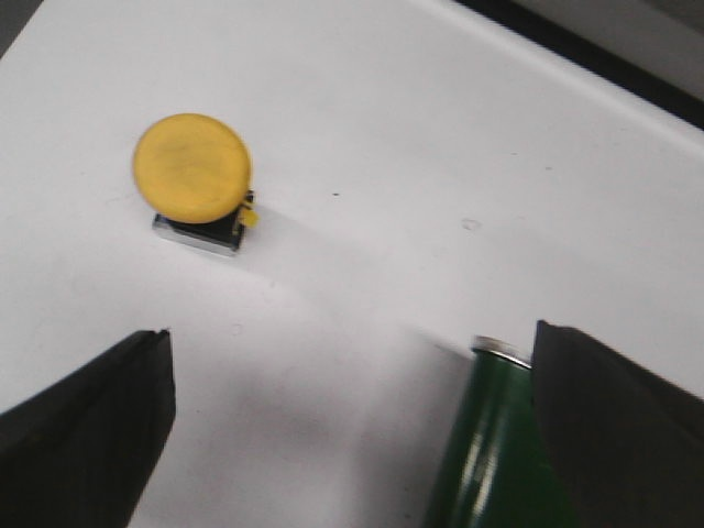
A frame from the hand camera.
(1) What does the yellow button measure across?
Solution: It measures about 37 millimeters.
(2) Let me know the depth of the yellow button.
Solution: That's 181 millimeters.
